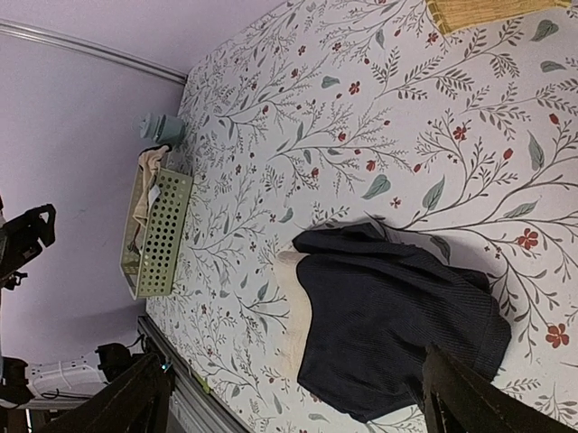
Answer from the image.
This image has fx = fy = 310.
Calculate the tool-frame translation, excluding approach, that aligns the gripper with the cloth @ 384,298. Right 3.0 in; down 3.1 in.
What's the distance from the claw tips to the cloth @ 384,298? 6.6 in.
